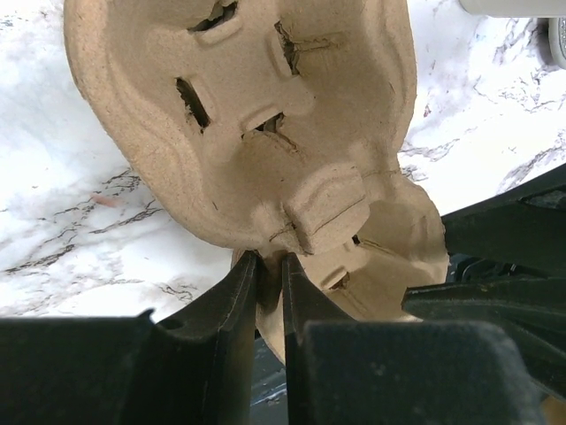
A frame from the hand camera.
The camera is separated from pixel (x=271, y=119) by 152 mm.
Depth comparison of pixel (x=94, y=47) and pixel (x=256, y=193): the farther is pixel (x=256, y=193).
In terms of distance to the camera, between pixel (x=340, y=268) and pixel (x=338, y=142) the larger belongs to pixel (x=340, y=268).
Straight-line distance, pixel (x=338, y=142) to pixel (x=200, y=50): 63 mm.
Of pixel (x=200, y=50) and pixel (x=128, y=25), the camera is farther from pixel (x=200, y=50).
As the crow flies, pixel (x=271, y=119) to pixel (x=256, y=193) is 37 mm.
